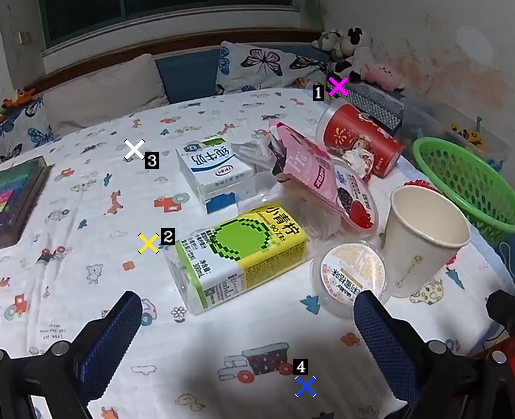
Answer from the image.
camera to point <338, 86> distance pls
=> Approx. 130.6 centimeters.
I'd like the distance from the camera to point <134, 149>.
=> Approx. 42.5 centimeters.
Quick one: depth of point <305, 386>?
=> Approx. 15.8 centimeters.
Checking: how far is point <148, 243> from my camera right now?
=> Approx. 26.4 centimeters.
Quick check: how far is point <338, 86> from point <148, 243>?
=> Approx. 139.0 centimeters.
